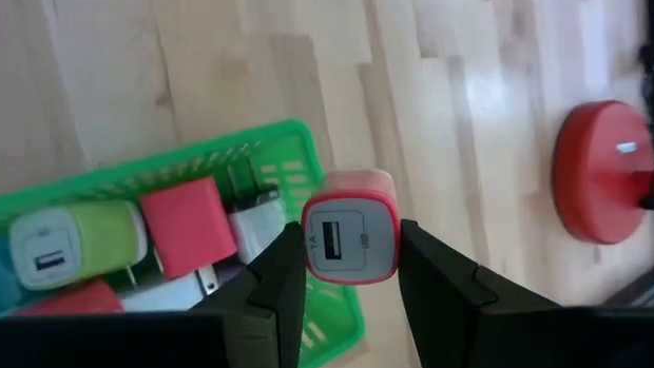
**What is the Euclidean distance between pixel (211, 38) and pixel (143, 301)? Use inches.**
The distance is about 5.6 in.

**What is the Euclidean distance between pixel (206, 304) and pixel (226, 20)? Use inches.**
The distance is about 7.1 in.

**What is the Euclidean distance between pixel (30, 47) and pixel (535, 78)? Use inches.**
The distance is about 14.8 in.

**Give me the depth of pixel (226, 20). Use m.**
0.195 m.

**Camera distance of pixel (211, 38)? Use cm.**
Roughly 19.2 cm.

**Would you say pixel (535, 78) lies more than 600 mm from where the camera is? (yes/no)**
No

